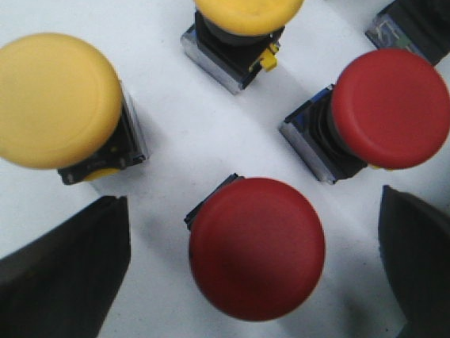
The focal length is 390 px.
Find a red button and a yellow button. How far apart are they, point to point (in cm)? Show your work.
Red button: pixel (257, 235), depth ≈ 10.7 cm
Yellow button: pixel (60, 91), depth ≈ 10.6 cm
Offset across the image ≈ 6.6 cm
Depth offset = 10.7 - 10.6 = 0.1 cm
Total distance = sqrt(offset across the image^2 + depth offset^2) = sqrt(6.6^2 + 0.1^2) = 6.6 cm
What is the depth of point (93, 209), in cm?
9.6
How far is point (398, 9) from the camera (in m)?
0.176
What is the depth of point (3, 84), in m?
0.105
